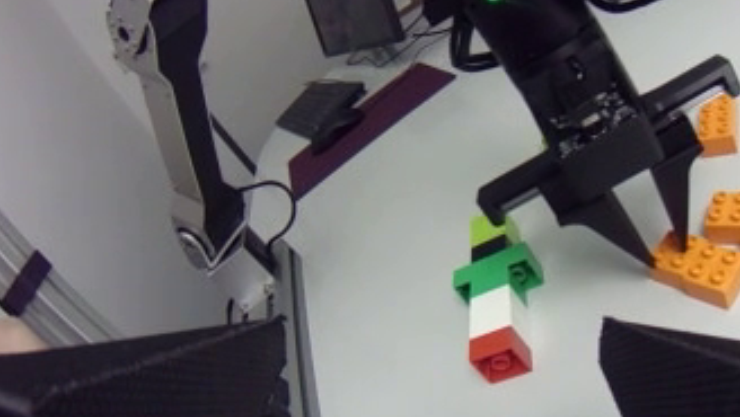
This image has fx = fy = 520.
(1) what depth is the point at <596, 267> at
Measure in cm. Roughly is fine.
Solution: 35 centimetres
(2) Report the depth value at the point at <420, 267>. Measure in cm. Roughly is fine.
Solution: 49 centimetres
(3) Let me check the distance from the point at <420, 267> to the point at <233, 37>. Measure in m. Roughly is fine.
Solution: 2.59 metres
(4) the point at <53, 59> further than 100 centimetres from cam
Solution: yes
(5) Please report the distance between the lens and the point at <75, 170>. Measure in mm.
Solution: 1833 millimetres
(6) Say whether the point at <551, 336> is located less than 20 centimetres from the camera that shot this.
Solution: no
